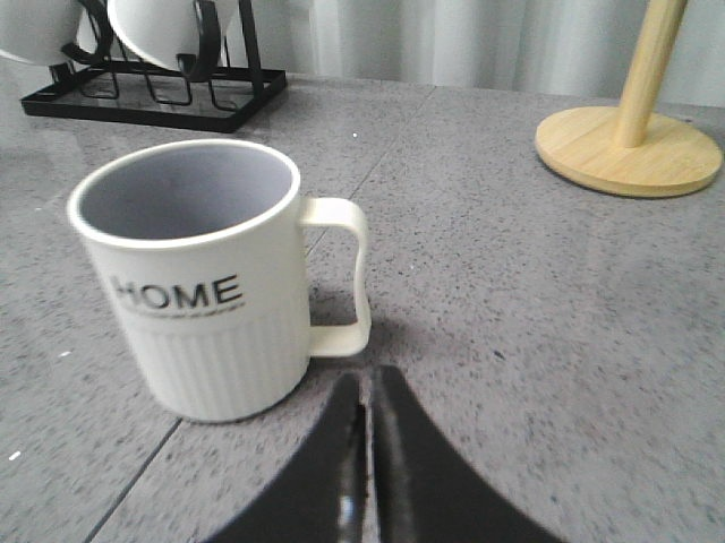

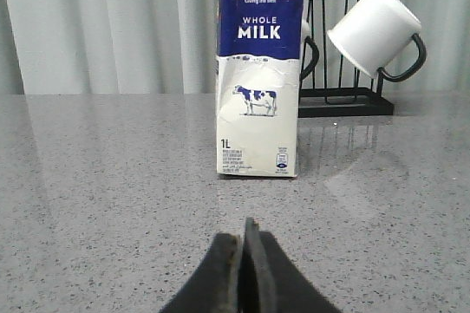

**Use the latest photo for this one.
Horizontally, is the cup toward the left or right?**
right

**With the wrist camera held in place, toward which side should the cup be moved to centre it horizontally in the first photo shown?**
right

